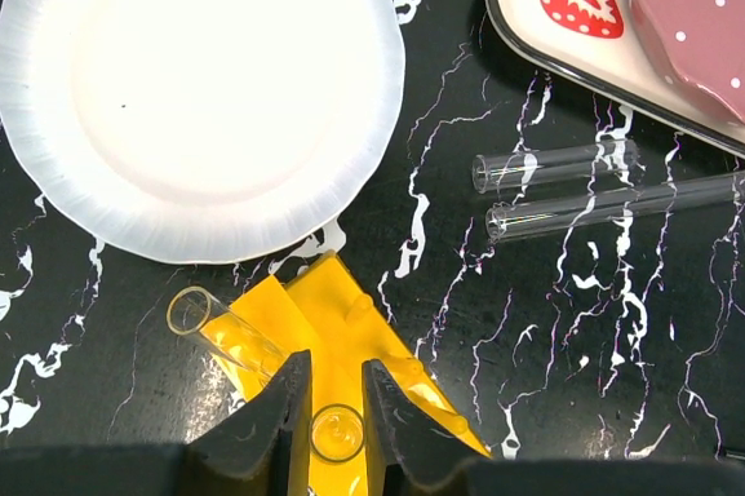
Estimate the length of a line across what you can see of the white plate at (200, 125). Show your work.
True size ≈ 19.4 cm
Edge pixels: (4, 126), (393, 126)
Size in the image = 393 − 4 = 389 px
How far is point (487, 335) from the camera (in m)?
0.297
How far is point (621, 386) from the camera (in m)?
0.300
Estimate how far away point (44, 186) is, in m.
0.246
